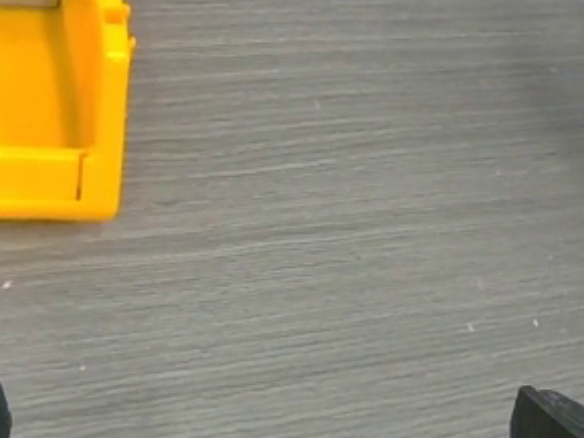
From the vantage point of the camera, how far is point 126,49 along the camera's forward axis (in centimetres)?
31.8

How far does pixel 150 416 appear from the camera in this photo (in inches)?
13.47

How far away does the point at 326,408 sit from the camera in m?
0.364

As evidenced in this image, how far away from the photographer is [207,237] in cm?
38.1

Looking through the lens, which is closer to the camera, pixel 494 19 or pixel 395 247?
pixel 395 247

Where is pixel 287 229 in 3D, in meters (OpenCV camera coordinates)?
(-0.002, 0.005, 0.394)

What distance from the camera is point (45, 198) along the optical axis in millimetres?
334

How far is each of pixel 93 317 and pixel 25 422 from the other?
0.050 m

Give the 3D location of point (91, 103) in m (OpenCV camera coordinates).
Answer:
(-0.076, -0.043, 0.333)

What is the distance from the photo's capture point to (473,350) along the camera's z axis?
0.395 meters

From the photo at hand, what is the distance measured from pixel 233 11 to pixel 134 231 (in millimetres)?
129

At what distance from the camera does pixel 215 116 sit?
1.338 feet

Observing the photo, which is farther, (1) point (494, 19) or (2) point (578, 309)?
(1) point (494, 19)

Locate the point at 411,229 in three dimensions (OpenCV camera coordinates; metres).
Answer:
(0.056, 0.005, 0.412)

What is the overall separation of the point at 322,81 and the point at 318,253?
9.1 centimetres

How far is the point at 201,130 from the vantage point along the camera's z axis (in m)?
0.402

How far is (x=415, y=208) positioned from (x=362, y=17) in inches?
4.25

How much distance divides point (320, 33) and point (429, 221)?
4.31 inches

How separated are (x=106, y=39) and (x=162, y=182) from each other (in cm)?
8.6

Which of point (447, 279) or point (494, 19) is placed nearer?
point (447, 279)

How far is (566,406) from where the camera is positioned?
0.129 metres
